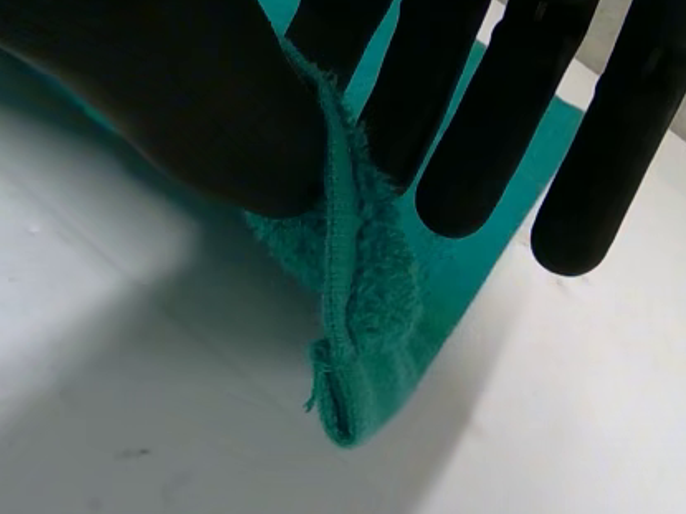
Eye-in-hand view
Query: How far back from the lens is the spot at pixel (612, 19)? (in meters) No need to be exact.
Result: Roughly 0.57m.
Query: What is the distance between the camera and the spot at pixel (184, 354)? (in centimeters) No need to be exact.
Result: Roughly 16cm.
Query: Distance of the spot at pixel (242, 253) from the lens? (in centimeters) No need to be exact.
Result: Roughly 19cm.
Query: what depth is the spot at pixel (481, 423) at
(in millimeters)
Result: Roughly 190mm.
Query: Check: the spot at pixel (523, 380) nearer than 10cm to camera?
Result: Nope.
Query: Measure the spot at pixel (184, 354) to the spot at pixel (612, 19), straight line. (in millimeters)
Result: Roughly 555mm.
